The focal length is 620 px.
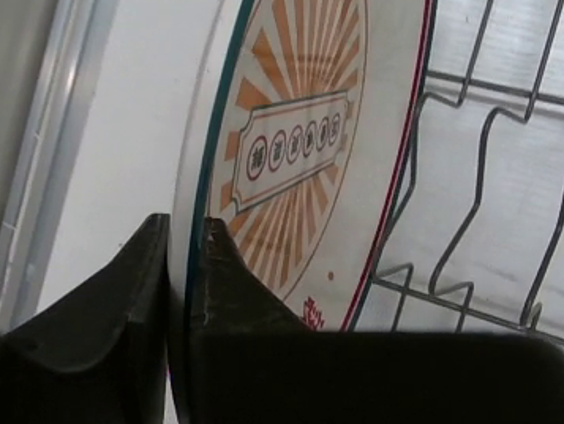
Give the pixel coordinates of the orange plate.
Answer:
[326,76]

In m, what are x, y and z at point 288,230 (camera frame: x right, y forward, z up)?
(0.002, 0.196, -0.005)

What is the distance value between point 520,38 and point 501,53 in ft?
0.036

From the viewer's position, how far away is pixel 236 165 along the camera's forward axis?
15.1 centimetres

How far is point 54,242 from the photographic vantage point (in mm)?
409

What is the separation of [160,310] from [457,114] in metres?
0.260

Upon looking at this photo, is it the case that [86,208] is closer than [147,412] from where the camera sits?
No

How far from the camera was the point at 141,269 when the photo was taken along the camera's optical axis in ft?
0.343

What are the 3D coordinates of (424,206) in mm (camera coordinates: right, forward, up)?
(74, 341, 4)

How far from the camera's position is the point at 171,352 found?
0.115m

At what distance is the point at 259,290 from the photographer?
9.7 centimetres

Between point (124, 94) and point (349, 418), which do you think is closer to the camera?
point (349, 418)

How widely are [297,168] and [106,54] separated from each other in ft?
0.805

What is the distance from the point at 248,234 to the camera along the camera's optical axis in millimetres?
171

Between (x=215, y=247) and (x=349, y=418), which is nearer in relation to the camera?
(x=349, y=418)

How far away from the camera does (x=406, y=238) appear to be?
13.60 inches

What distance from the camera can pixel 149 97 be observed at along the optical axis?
377 millimetres

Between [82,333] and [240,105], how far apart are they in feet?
0.261
